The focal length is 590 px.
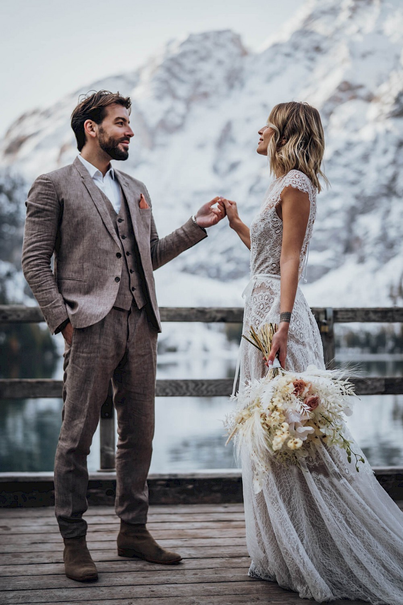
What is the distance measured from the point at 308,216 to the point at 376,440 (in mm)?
13717

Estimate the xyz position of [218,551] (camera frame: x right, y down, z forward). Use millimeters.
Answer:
(67, 1002, 2367)

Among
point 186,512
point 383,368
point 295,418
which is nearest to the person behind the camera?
point 295,418

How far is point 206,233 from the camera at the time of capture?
2.56 metres

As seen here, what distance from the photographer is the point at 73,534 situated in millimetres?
2174

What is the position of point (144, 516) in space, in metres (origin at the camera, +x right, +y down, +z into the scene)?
(-0.23, 0.86, 2.37)

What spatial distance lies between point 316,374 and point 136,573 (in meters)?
1.00

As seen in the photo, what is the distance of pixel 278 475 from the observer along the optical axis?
2031 mm

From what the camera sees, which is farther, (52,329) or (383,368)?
(383,368)

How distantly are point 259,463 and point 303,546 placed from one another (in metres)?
0.37

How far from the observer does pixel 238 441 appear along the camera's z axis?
1.89 m

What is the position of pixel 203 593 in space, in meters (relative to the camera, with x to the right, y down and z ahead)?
(0.01, 0.97, 1.95)

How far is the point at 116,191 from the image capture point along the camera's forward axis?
2436mm

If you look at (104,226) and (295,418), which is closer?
(295,418)

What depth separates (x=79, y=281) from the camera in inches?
87.5

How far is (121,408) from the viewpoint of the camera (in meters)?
2.37

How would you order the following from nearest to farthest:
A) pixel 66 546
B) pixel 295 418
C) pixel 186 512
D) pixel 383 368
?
pixel 295 418 < pixel 66 546 < pixel 186 512 < pixel 383 368

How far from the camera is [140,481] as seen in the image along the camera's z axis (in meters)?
2.38

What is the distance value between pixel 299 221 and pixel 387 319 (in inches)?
51.9

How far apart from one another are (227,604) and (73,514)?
0.67 metres

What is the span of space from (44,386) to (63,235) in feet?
3.47

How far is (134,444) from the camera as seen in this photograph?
7.75 ft

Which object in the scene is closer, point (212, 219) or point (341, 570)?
point (341, 570)
